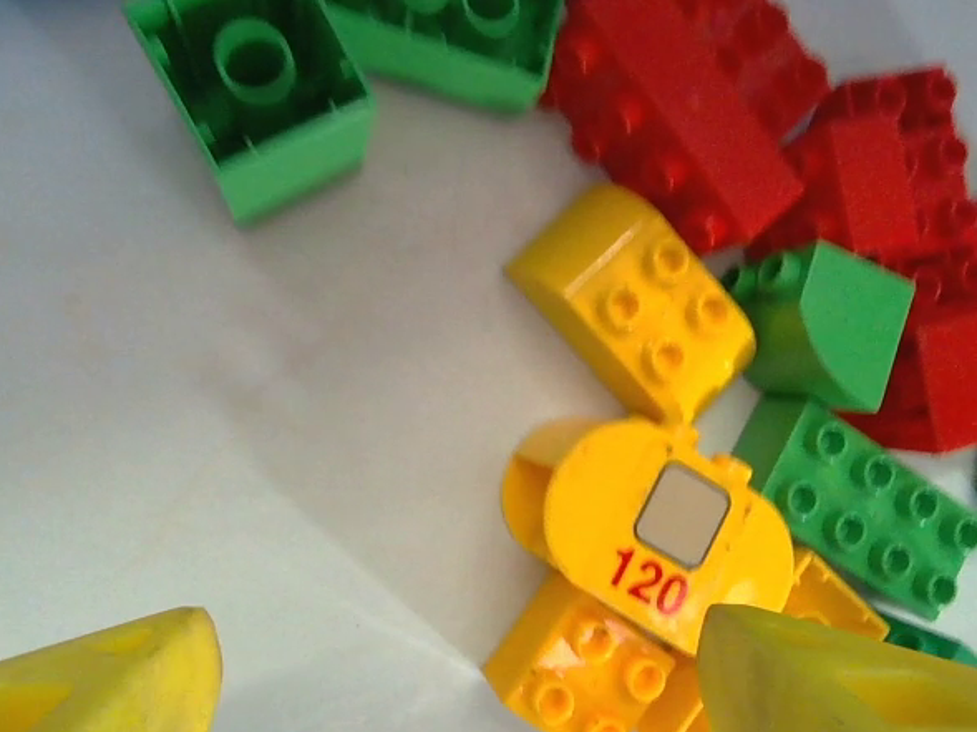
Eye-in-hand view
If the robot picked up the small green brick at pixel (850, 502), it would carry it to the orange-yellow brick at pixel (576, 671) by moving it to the left in the frame.
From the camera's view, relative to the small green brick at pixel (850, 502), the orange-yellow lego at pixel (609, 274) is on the left.
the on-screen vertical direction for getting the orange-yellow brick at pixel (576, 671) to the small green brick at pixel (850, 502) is up
